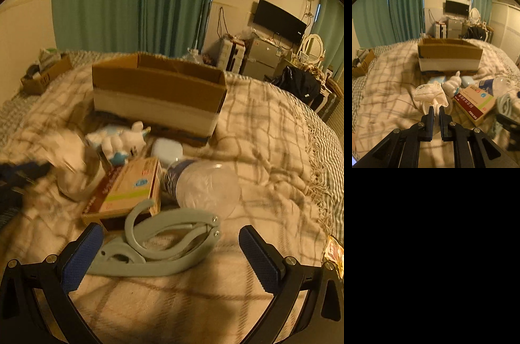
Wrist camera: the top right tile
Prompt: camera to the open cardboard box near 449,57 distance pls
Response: It's roughly 22.9cm from the lens.

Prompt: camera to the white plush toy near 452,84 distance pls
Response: It's roughly 20.9cm from the lens.

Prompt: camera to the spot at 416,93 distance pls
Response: It's roughly 13.0cm from the lens.

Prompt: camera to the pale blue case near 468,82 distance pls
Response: It's roughly 25.1cm from the lens.

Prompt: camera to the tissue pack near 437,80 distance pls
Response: It's roughly 25.3cm from the lens.

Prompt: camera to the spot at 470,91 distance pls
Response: It's roughly 20.2cm from the lens.

